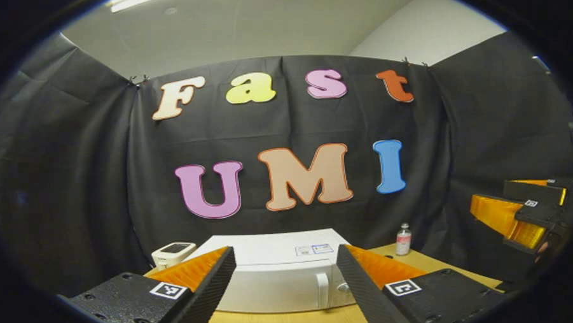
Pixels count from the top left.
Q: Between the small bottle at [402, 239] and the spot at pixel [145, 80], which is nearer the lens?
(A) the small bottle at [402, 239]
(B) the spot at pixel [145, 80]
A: (A)
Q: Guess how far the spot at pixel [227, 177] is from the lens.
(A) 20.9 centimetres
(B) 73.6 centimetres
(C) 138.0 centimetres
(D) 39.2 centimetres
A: (B)
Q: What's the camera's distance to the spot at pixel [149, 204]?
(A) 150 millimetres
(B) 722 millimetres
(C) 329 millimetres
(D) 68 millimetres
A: (B)
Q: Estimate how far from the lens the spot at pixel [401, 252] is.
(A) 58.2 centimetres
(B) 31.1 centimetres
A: (A)
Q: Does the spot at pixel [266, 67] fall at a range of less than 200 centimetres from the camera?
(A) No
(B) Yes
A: (B)
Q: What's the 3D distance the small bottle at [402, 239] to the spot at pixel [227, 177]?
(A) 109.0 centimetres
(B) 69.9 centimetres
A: (B)
